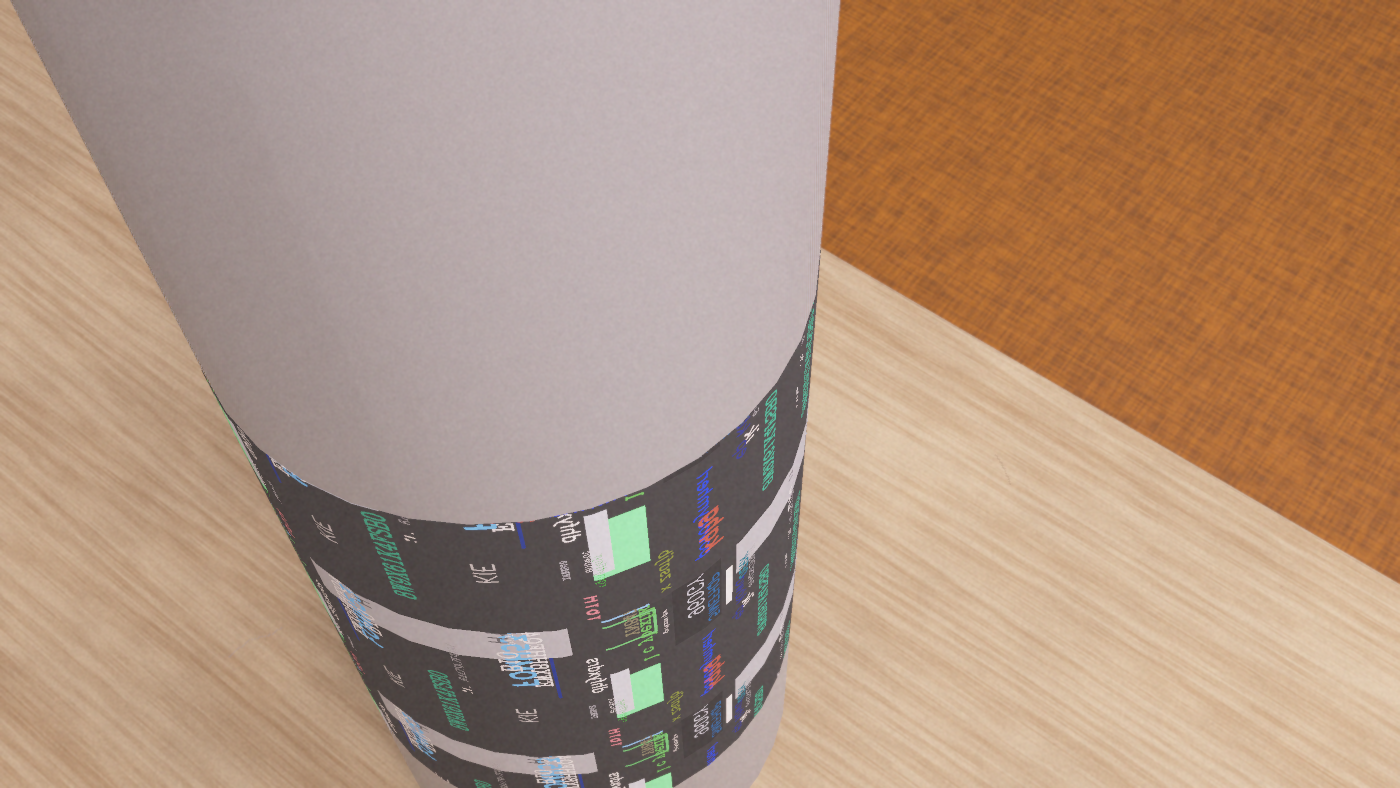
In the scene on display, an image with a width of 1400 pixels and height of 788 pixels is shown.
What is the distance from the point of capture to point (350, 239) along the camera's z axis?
0.473 feet

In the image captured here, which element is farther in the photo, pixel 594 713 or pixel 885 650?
pixel 885 650

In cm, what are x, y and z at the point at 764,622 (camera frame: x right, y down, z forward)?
(1.1, 3.9, 26.4)

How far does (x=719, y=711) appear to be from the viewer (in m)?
0.275

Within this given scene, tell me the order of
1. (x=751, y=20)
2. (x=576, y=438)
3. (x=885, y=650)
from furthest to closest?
(x=885, y=650)
(x=576, y=438)
(x=751, y=20)

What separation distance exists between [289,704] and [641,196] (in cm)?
23.0

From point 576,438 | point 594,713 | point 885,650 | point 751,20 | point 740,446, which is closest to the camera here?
point 751,20

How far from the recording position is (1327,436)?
108.1cm

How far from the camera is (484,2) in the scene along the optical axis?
0.408 feet

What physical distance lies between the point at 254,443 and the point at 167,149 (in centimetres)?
6.5

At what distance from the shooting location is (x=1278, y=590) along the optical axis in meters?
0.354

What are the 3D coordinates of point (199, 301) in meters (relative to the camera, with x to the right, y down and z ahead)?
(-0.054, -0.010, 0.167)

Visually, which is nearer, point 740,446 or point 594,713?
point 740,446

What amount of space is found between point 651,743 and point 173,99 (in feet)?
0.536

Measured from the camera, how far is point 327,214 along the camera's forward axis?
5.57 inches

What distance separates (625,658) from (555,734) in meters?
0.028

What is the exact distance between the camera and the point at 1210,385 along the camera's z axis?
3.627 ft

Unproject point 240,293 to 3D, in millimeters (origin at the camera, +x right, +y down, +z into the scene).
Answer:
(-47, -10, 159)

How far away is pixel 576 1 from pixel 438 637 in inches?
4.79

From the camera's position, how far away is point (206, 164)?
0.458 ft

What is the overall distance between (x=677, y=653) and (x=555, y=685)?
20 mm

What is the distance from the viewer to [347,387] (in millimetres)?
168
